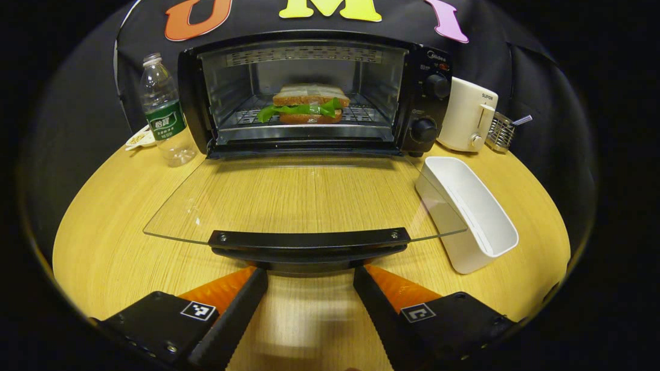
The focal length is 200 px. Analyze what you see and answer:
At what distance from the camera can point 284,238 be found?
11.3 centimetres

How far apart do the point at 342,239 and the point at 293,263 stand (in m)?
0.036

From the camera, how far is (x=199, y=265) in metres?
0.136

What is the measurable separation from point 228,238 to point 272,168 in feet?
0.512

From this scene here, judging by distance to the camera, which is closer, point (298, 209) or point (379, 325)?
point (379, 325)

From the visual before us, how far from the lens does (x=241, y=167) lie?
0.815 feet

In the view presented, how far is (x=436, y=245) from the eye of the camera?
16.9 centimetres

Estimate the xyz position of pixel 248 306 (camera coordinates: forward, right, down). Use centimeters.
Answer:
(8.7, -4.7, 8.4)

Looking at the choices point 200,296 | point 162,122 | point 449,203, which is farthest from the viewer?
point 162,122

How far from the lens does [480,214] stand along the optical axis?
16.4cm

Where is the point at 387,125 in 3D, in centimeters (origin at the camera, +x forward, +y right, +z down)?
(23.5, 7.6, -8.9)

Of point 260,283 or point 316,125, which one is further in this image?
point 316,125

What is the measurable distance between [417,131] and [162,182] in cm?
37.2

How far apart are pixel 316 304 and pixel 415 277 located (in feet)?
0.296

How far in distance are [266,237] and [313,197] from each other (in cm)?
10.4

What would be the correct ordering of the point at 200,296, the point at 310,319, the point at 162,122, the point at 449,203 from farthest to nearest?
the point at 162,122
the point at 449,203
the point at 310,319
the point at 200,296

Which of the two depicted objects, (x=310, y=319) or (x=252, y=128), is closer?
(x=310, y=319)

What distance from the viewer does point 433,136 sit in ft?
0.735

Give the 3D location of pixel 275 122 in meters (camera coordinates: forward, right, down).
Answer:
(0.238, -0.071, -0.095)

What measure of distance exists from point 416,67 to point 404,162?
0.511 ft

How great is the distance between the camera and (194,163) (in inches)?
9.97

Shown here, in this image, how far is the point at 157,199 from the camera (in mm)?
189

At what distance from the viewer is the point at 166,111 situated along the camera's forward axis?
17.7 cm
